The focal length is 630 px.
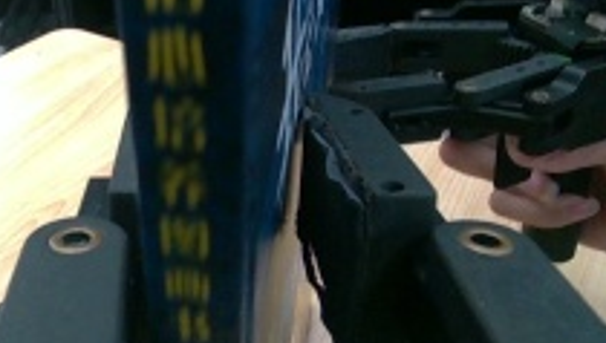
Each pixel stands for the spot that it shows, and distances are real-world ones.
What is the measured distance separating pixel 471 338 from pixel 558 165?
0.196 meters

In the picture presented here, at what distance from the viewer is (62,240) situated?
7.2 cm

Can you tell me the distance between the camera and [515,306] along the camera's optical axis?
67 mm

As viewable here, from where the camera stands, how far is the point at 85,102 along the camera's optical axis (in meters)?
0.523

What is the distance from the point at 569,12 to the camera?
0.822ft

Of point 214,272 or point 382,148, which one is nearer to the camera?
point 214,272

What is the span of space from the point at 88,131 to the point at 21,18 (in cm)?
148.0

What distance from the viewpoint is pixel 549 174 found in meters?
0.264

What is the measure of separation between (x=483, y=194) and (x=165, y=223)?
41.3cm

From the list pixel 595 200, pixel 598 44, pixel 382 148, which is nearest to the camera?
pixel 382 148

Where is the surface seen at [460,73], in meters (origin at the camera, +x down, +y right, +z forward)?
(-0.042, 0.065, 0.276)

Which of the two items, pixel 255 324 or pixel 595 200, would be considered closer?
pixel 255 324

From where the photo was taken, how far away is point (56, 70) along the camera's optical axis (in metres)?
0.565

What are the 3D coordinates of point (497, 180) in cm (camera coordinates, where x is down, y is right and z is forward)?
(0.3, 7.4, 25.8)

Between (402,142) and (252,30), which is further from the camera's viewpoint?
(402,142)

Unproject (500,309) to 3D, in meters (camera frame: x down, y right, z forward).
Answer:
(0.014, 0.019, 0.066)

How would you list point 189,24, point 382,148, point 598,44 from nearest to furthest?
point 189,24
point 382,148
point 598,44

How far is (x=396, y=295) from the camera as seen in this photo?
0.083 metres

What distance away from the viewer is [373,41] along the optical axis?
268mm

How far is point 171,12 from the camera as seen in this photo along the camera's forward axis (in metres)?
0.050

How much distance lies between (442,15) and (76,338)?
0.836 feet

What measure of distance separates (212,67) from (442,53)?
0.233 meters
